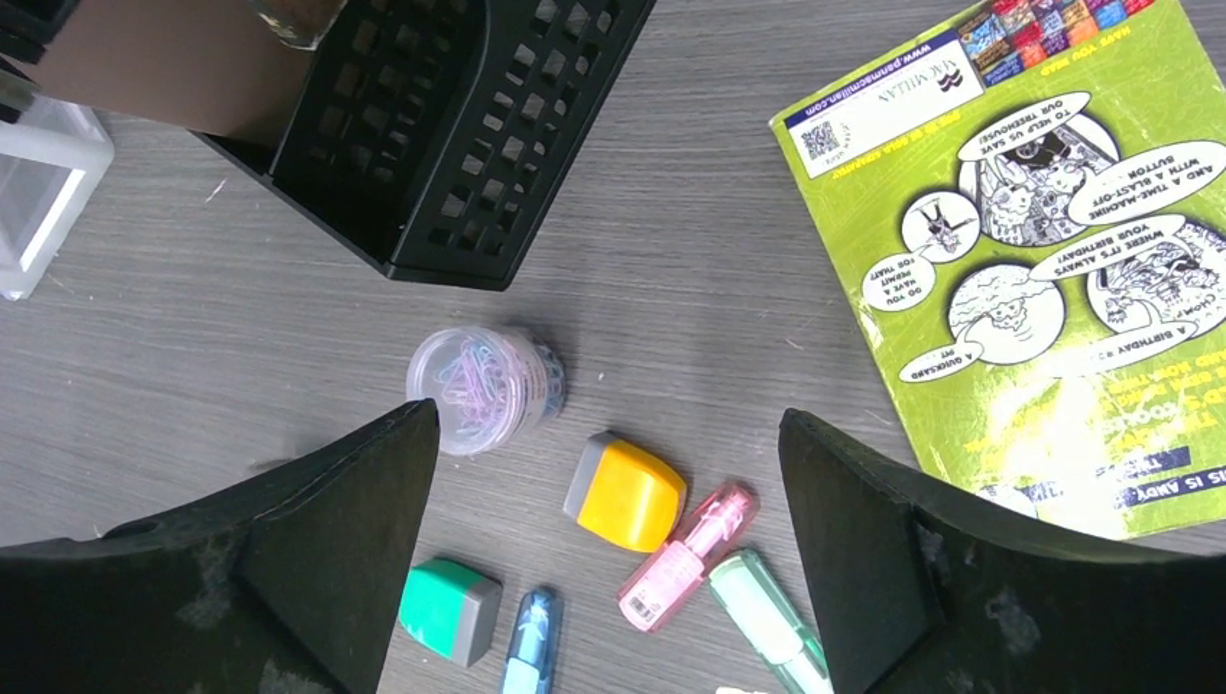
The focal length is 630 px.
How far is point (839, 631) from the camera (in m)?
0.109
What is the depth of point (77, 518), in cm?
49.5
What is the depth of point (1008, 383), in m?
0.229
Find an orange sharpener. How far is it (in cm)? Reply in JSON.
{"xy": [629, 492], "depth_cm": 28.9}
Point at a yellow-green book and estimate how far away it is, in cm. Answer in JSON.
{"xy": [1041, 246], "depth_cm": 22.3}
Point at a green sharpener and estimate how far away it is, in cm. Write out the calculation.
Position in the image: (450, 609)
Edges: (432, 651), (466, 565)
Size in the image = sqrt((466 - 432)^2 + (651 - 565)^2) = 92 px
Real size: about 4.8 cm
Distance from the camera = focal length * real size / size in the image = 630 * 4.8 / 92 = 32.9 cm
